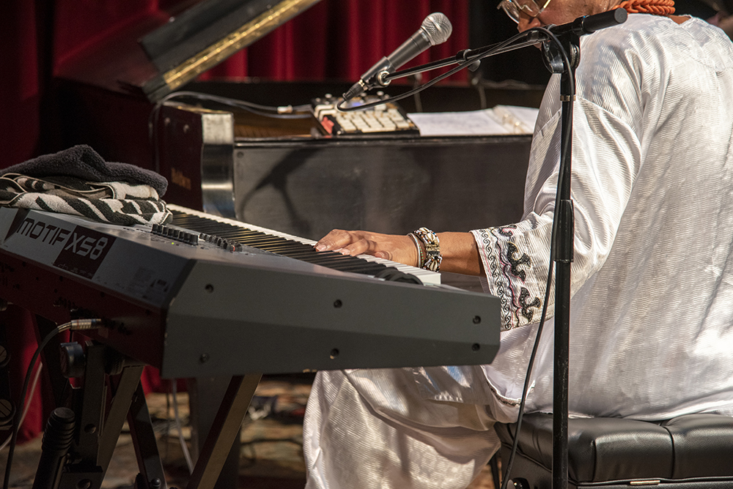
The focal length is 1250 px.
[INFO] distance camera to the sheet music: 369 centimetres
